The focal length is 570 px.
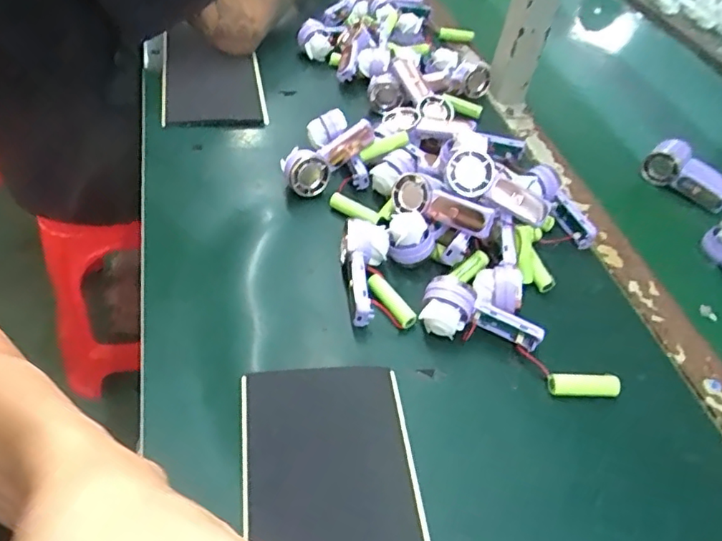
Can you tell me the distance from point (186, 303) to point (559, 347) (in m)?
0.29

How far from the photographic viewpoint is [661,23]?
38.76 inches

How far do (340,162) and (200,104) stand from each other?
0.21 meters

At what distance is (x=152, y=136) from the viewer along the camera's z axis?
0.59 meters

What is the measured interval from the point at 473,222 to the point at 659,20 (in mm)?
763

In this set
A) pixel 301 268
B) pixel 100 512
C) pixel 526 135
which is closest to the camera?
pixel 100 512

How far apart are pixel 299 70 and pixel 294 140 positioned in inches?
7.05

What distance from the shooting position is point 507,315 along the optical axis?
0.44 m

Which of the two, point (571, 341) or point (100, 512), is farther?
point (571, 341)

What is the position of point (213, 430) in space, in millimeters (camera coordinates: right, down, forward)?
(-98, 106, 378)

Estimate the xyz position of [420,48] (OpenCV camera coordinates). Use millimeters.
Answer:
(79, -298, 768)

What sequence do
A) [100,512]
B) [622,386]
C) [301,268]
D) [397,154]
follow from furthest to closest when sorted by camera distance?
[397,154]
[301,268]
[622,386]
[100,512]

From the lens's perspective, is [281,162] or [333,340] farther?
[281,162]

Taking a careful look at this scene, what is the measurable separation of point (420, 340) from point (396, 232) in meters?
0.09

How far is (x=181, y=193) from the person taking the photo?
548 millimetres

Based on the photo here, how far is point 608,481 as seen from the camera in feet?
1.25

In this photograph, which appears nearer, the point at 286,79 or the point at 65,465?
the point at 65,465

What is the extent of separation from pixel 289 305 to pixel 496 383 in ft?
0.56

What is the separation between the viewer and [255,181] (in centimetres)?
55.8

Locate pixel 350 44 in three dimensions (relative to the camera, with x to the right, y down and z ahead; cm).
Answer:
(-1.3, -28.8, 72.9)

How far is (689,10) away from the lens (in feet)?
2.95

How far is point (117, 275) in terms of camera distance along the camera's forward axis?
146.2cm

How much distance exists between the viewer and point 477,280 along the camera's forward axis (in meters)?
0.46
